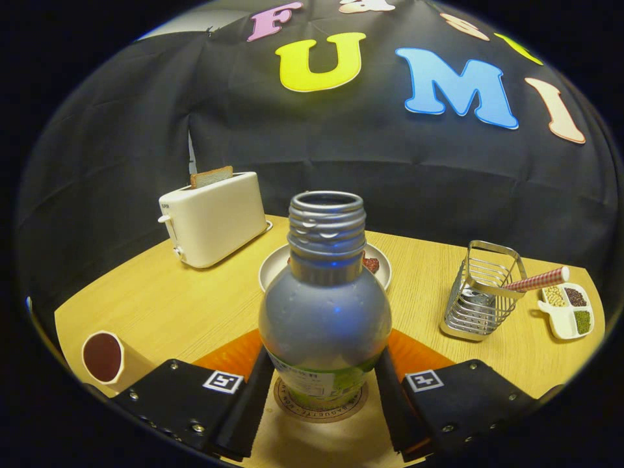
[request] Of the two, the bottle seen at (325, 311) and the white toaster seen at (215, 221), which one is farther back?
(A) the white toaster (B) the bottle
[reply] (A) the white toaster
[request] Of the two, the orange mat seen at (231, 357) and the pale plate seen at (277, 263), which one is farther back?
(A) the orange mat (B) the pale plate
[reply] (B) the pale plate
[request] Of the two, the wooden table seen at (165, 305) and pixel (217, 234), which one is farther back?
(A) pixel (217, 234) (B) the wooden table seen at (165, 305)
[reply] (A) pixel (217, 234)
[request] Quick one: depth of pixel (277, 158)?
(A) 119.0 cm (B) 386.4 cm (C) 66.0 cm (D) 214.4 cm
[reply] (C) 66.0 cm
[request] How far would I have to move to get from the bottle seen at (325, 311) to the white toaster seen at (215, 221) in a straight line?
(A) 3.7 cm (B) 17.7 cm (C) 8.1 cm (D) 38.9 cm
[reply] (D) 38.9 cm
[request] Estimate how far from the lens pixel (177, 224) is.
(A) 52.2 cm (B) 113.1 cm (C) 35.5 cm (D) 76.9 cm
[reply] (C) 35.5 cm
